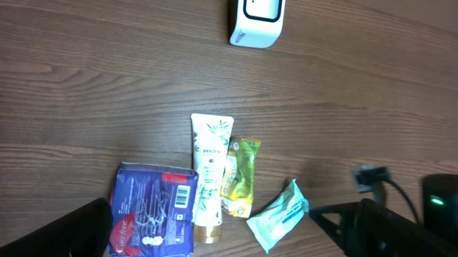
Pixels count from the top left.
[INFO] the white tube @ column 212, row 127 offset from gripper (L/R): left 32 millimetres
[INFO] forward distance from fingertips along the tool axis to the white tube @ column 212, row 127: 302 millimetres
[INFO] remaining stroke from the gripper tips to the black barcode @ column 182, row 199: 197 millimetres
[INFO] left or right from the gripper to the black barcode @ column 182, row 199: left
